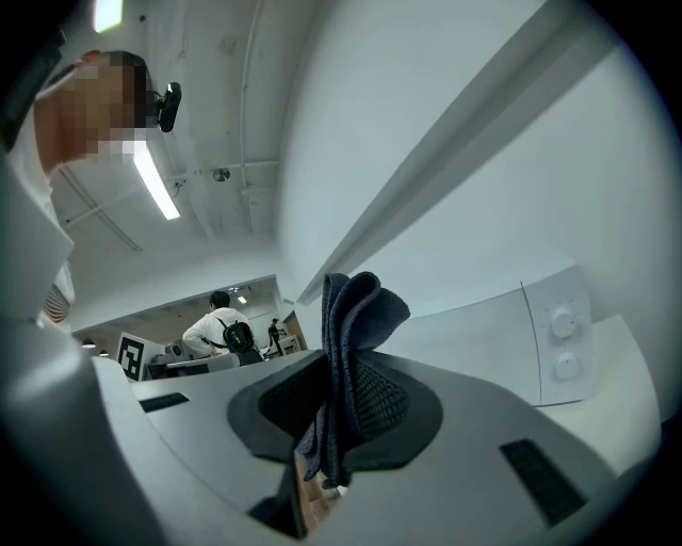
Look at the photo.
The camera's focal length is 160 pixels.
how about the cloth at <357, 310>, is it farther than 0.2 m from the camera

no

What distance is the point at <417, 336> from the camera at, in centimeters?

34.9 cm

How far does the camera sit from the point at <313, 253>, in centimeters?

150.6 cm

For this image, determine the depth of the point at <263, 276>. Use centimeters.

284.7 cm

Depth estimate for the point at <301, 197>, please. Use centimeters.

145.1 cm

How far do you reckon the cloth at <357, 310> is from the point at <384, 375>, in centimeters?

4.1 cm

